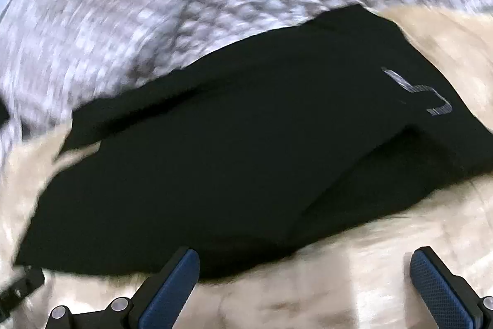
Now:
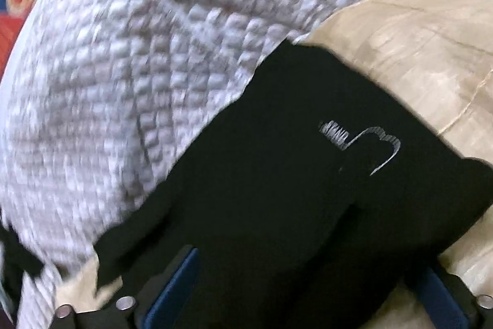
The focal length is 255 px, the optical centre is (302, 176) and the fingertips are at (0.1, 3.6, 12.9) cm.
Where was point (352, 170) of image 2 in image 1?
[411, 103]
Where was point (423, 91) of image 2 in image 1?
[465, 85]
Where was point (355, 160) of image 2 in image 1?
[414, 98]
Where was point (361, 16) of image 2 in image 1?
[429, 18]
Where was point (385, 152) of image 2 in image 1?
[437, 103]
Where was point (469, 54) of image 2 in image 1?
out of view
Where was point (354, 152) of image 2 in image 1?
[415, 95]
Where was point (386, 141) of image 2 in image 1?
[440, 98]
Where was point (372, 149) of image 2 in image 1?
[430, 99]
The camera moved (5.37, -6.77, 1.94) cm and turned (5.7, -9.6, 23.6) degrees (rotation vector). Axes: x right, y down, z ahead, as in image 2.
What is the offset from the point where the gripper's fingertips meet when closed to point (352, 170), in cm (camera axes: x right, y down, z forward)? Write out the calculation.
Same point in image 1: (411, 103)
Lens distortion: too large to triangulate
Estimated depth ≈ 14.2 cm
Right of the camera = (x − centre x) × depth / focal length = (352 − 302) × 14.2 / 255 = 2.8 cm
Down from the camera = (y − centre y) × depth / focal length = (170 − 176) × 14.2 / 255 = -0.3 cm
From the fingertips = (right, down, depth) − fingertips = (2.8, -0.3, 14.2) − (0.1, 3.6, 12.9) = (2.7, -3.9, 1.3) cm
Is that point where the fingertips would close? no
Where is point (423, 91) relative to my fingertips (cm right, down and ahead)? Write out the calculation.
Same point in image 1: (465, 85)
Lens distortion: too large to triangulate
Estimated depth ≈ 15.5 cm
Right of the camera ≈ 8.4 cm
Down from the camera ≈ -5.8 cm
From the fingertips = (right, down, depth) − fingertips = (8.4, -5.8, 15.5) − (0.1, 3.6, 12.9) = (8.3, -9.4, 2.6) cm
Is that point where the fingertips would close? no
